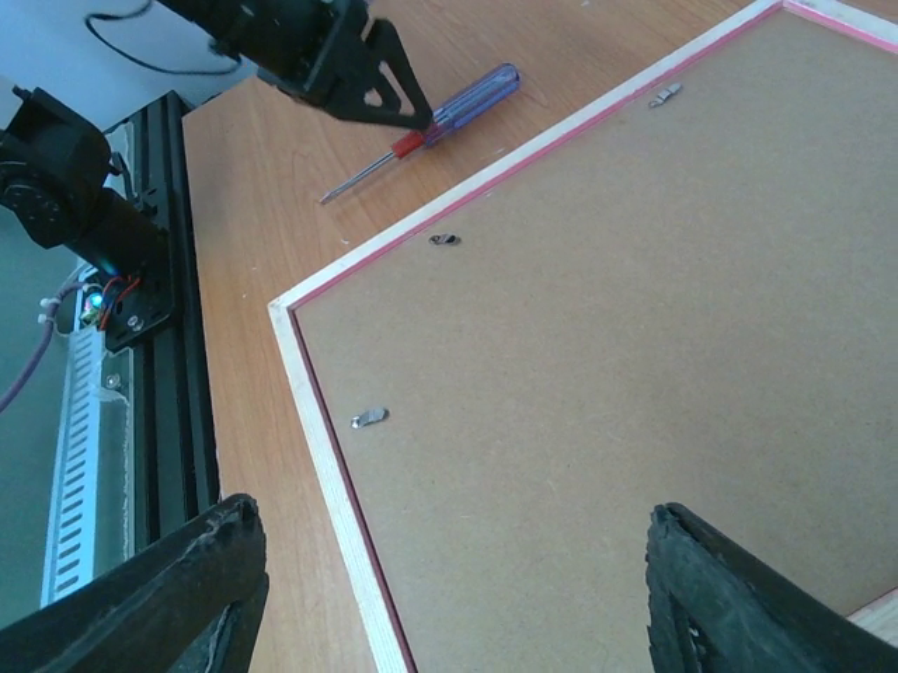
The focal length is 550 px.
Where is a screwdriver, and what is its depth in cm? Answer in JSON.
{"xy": [469, 104], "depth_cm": 44.4}
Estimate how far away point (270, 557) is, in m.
0.314
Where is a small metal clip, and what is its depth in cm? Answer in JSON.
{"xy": [375, 414], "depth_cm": 32.6}
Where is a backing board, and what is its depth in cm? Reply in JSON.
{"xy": [655, 321], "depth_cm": 29.5}
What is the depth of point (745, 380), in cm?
26.3
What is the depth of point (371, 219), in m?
0.434
